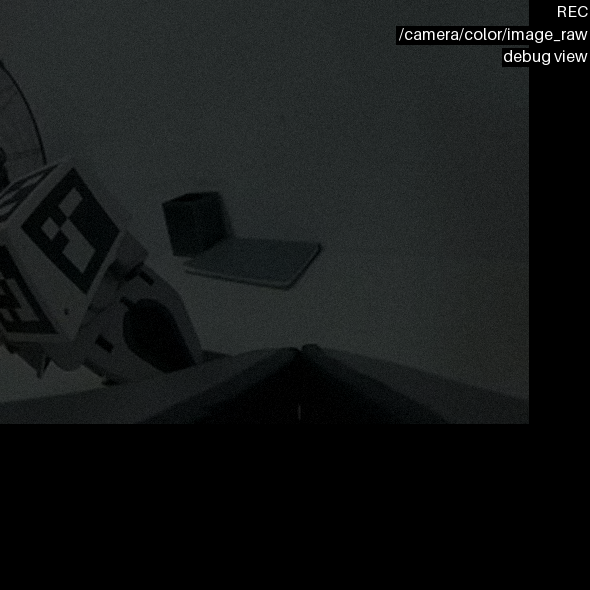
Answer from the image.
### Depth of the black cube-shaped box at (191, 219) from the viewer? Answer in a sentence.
The range from the camera to the black cube-shaped box at (191, 219) is 59.9 cm.

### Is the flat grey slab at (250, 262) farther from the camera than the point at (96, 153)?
No

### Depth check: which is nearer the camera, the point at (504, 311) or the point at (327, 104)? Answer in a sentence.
Weighing the point at (504, 311) against the point at (327, 104) for camera distance, the nearer is the point at (504, 311).

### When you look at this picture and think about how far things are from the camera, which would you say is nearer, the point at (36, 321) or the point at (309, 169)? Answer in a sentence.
The point at (36, 321) and the point at (309, 169) differ in depth, and the closer of them is the point at (36, 321).

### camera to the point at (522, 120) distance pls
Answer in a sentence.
The point at (522, 120) is at a depth of 34.8 cm.

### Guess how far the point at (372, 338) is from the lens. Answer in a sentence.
In camera coordinates, the point at (372, 338) has a depth of 33.1 cm.

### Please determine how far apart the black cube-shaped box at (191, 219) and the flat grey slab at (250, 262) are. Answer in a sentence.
The actual distance between the black cube-shaped box at (191, 219) and the flat grey slab at (250, 262) is close to 15.3 cm.

